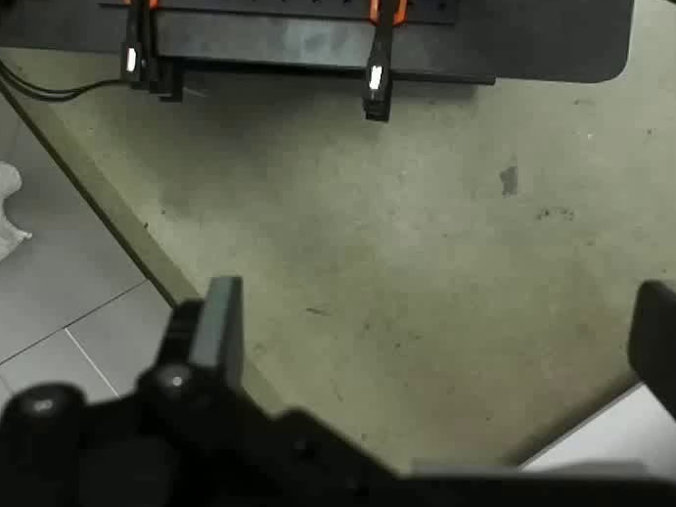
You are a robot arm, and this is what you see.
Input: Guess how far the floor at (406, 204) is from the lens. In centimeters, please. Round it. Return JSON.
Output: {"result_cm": 136}
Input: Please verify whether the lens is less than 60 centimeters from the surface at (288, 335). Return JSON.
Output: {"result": false}
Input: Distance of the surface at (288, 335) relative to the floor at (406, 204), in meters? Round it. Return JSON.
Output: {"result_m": 0.35}
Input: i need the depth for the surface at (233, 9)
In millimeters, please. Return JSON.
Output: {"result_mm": 612}
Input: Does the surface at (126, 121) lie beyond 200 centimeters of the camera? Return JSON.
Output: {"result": false}
